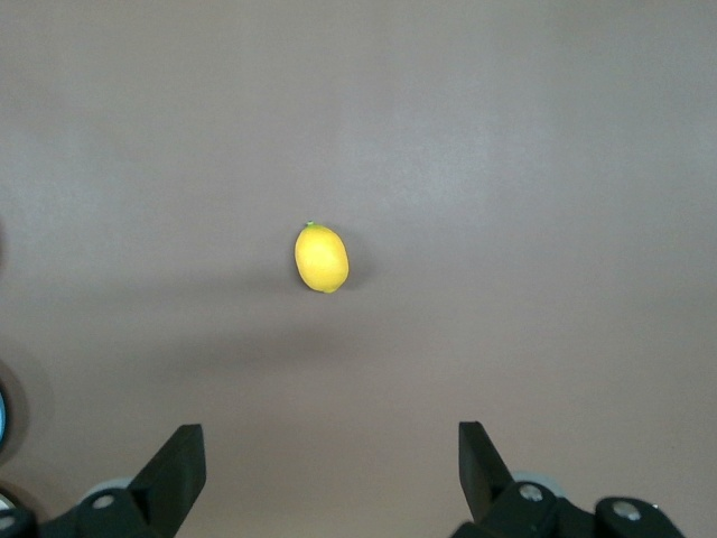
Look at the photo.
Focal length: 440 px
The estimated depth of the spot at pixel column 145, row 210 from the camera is 57.6cm.
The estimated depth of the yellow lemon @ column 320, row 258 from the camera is 52.1cm.
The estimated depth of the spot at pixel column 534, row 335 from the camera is 59.5cm.
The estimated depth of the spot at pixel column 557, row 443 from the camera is 61.6cm.
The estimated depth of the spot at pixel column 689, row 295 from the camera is 58.8cm.
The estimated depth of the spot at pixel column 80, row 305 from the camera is 59.2cm.
